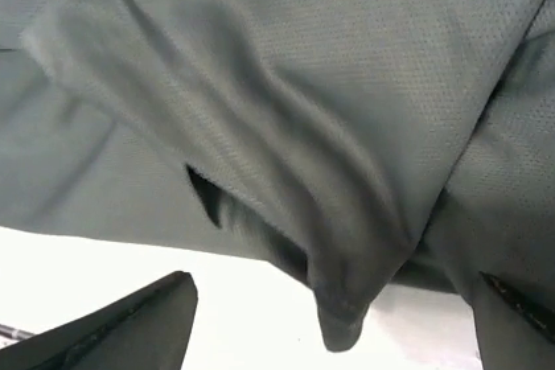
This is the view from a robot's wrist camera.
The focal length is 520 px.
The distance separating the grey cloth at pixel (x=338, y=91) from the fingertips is 2.2in.
